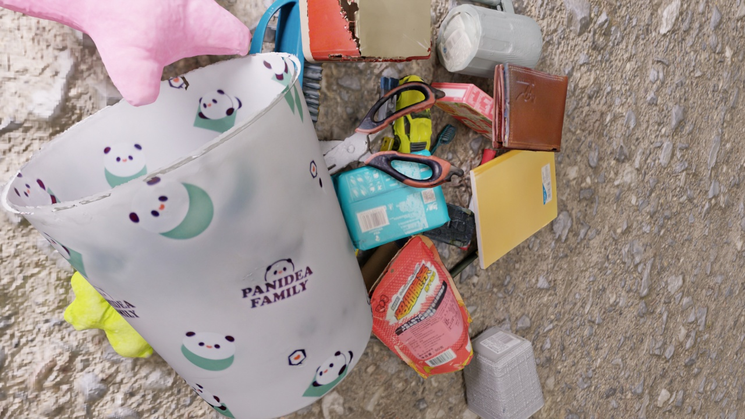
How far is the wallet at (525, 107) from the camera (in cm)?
65.7
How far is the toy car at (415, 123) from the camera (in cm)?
65.3
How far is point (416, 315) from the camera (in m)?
0.640
